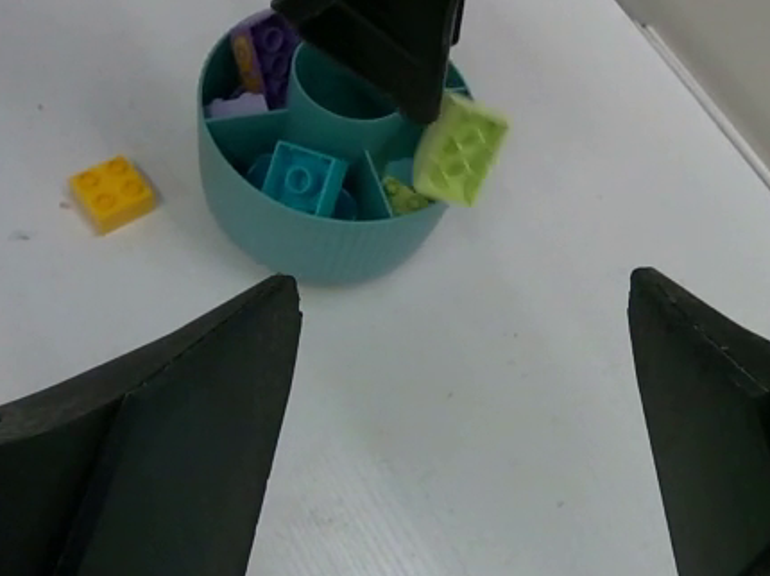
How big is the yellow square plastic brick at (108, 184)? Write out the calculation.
Physical size ≈ 3.6 cm
Edge pixels: (98, 165), (127, 222)
Size in pixels = √((127 - 98)² + (222 - 165)²) = 64 px
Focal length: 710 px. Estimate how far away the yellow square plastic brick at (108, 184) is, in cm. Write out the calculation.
Depth = focal length · physical size / size in pixels = 710 · 3.6 / 64 = 39.9 cm
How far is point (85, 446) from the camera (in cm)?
7.1
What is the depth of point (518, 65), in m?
0.577
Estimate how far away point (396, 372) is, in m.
0.406
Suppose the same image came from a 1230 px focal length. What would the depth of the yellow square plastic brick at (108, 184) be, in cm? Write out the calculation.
Depth = focal length · physical size / size in pixels = 1230 · 3.6 / 64 = 69.2 cm
